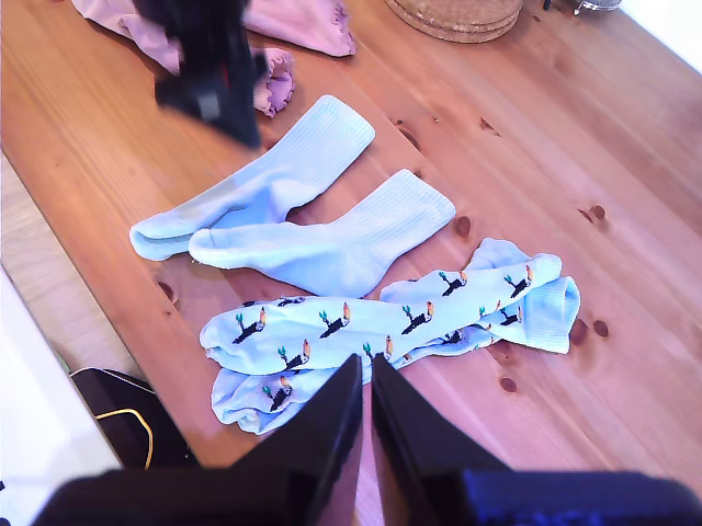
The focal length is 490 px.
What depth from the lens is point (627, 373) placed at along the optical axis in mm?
423

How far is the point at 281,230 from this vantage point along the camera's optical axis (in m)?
0.399

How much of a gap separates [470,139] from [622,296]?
21.2 centimetres

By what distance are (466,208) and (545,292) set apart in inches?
4.28

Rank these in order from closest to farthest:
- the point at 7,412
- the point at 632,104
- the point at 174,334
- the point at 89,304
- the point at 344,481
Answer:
the point at 344,481 < the point at 7,412 < the point at 174,334 < the point at 632,104 < the point at 89,304

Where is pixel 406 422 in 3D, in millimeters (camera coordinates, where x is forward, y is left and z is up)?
(93, -9, -29)

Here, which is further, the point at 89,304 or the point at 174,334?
the point at 89,304

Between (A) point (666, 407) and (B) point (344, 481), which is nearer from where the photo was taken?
(B) point (344, 481)

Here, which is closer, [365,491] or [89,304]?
[365,491]

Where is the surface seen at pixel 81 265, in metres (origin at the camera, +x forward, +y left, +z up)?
(0.383, 0.213, 0.000)

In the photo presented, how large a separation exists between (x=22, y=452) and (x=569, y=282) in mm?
416

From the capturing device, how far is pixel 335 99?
480mm

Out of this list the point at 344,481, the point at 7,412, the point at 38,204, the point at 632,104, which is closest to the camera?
the point at 344,481

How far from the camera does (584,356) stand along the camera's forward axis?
42.3 centimetres

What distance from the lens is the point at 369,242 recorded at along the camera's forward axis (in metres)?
0.409

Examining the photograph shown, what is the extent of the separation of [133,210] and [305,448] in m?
0.381

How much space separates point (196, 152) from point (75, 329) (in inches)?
35.69

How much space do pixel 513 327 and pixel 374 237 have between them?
0.136m

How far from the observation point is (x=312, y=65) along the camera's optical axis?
0.526m

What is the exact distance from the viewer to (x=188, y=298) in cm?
38.5

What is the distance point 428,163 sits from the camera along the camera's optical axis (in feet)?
1.614

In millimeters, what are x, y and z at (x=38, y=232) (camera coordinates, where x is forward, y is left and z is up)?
(1241, 795, 83)

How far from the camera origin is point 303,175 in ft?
1.502
